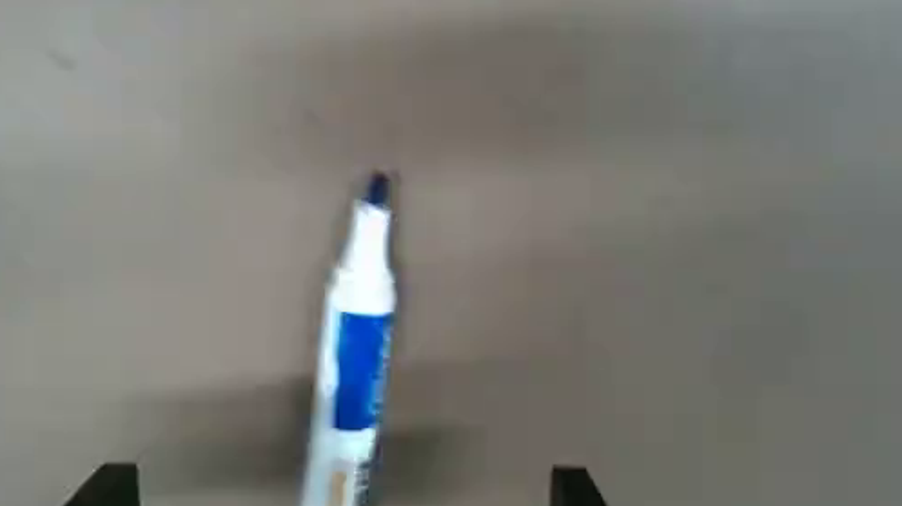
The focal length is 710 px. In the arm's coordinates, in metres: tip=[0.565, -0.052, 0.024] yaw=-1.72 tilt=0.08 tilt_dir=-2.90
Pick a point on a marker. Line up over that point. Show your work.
Marker: pixel (347, 405)
Going straight down, the gripper lands at: (350, 450)
Error right in the picture ≈ 0.000 m
Error up in the picture ≈ 0.012 m
Picture right, in the arm's axes = (cos(yaw), sin(yaw)) = (cos(-1.72), sin(-1.72)) = (-0.149, -0.989)
Picture up, in the arm's axes = (-sin(yaw), cos(yaw)) = (0.989, -0.149)
Move = error right × picture right + error up × picture up = 0.000 × (-0.149, -0.989) + 0.012 × (0.989, -0.149) = (0.012, -0.002) m
New position = tip + move = (0.565, -0.052) + (0.012, -0.002) = (0.577, -0.054) m
Length of the move = √(0.012² + (-0.002)²) = 0.012 m
Lined up before the move (within 0.02 m)? 0.012 < 0.02, so yes
